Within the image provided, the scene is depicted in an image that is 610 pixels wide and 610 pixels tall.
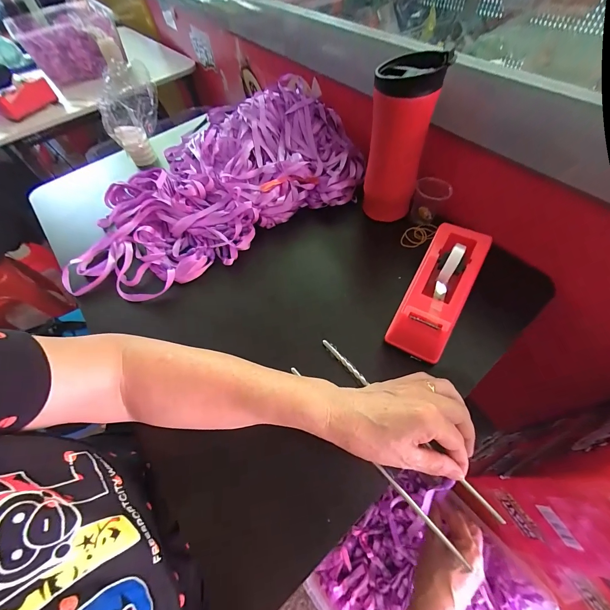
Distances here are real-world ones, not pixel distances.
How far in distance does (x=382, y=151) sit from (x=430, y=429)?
335mm

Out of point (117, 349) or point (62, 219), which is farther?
point (62, 219)

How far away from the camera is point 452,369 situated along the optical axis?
12.55 inches

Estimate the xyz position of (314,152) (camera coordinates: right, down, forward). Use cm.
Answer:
(1.6, -26.7, 50.0)

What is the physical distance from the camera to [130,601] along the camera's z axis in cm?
20.3

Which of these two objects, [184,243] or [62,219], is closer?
[184,243]

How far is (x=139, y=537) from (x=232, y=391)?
12.9cm

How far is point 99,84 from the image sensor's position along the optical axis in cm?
105.9

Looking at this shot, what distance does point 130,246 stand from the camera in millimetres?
454

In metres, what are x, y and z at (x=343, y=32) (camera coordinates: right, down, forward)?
(0.070, -0.497, 0.522)

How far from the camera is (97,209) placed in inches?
56.23

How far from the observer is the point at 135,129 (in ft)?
1.899

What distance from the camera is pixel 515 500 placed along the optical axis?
0.407 m

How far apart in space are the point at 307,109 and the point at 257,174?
18.5 cm

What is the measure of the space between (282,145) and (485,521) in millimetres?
744

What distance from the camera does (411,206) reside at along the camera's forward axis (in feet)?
1.446

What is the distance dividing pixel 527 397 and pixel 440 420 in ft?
1.102

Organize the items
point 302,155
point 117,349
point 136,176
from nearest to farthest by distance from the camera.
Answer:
point 117,349 < point 302,155 < point 136,176

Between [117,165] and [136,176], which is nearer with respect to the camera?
[136,176]

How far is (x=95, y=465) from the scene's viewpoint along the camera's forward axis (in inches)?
9.65

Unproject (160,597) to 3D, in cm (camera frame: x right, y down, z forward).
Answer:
(-11.5, 23.2, 22.6)

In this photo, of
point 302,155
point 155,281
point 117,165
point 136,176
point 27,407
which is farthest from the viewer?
point 117,165

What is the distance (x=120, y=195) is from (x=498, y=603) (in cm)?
96.1
